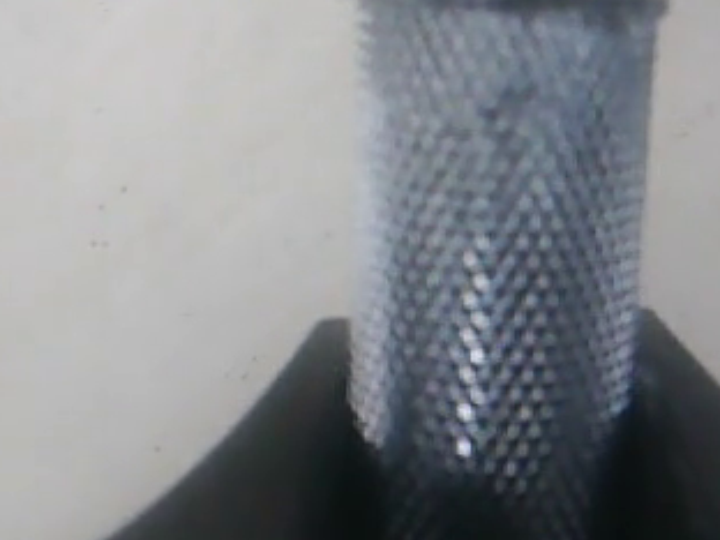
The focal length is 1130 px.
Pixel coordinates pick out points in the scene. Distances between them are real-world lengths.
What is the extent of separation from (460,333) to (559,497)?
0.017m

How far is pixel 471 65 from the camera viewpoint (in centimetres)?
8.5

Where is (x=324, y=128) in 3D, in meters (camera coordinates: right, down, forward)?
(-0.007, -0.027, 0.217)

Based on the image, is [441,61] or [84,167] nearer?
[441,61]

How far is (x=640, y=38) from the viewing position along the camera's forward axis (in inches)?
3.45

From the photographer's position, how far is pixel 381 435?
99 mm

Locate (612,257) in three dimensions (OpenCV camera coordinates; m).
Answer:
(0.021, -0.001, 0.093)

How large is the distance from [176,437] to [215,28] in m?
0.080

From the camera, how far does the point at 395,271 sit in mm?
94

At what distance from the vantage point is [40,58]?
0.237 metres

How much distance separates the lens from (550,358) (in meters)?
0.092

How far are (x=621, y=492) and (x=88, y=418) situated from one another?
138 millimetres

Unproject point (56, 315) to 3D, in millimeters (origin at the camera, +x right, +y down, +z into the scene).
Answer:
(-57, 8, 224)

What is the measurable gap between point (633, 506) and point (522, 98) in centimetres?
3.8

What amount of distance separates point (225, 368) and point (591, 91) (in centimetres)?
13.7

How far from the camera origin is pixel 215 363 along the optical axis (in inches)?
8.40

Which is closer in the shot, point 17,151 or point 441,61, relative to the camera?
point 441,61

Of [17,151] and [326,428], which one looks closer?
[326,428]

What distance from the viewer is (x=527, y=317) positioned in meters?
0.091

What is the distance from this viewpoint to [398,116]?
0.089 m
